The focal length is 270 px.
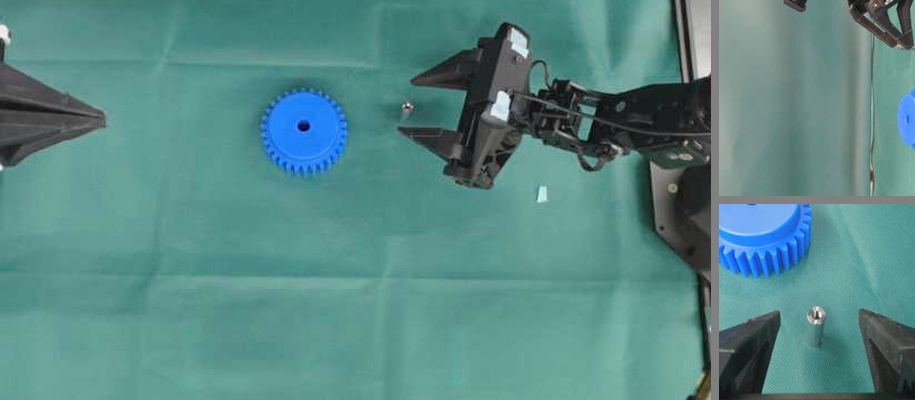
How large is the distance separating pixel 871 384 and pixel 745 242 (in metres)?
0.112

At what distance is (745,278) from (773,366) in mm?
66

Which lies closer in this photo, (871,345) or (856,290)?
(871,345)

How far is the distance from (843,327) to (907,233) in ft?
0.314

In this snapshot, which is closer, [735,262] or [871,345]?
[871,345]

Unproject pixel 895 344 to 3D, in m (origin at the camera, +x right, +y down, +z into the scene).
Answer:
(0.027, 0.015, 0.090)

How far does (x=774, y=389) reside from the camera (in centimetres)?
15.1

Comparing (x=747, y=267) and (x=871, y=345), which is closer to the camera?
(x=871, y=345)

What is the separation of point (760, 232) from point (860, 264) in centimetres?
7.5

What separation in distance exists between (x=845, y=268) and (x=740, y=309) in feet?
0.258

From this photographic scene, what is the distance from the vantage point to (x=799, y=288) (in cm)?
18.3

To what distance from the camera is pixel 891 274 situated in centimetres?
18.9

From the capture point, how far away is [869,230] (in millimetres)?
208

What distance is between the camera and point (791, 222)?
16.4cm

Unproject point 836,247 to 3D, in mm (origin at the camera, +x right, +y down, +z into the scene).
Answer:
(15, -41, 200)

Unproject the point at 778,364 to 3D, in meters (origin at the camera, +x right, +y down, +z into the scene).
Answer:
(-0.023, 0.037, 0.158)

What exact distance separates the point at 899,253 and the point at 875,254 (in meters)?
0.018

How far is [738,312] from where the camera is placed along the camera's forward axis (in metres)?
0.174

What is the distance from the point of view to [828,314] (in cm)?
17.4

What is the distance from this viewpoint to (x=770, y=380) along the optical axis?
0.503 feet

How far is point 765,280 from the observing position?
0.186m
